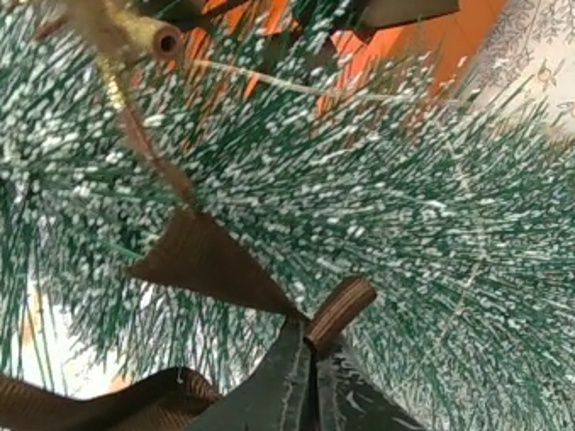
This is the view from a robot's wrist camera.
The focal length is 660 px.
camera to the point at <107, 279> distance pls
(Unit: millimetres) Digits only.
Answer:
152
camera to the point at <516, 5> distance pls
(Unit: millimetres) Digits only.
Answer:
437
camera to the point at <22, 85> distance pls
(Unit: millimetres) Digits only.
Answer:
136
camera to the point at <9, 218> distance pls
(Unit: millimetres) Digits only.
Answer:
141
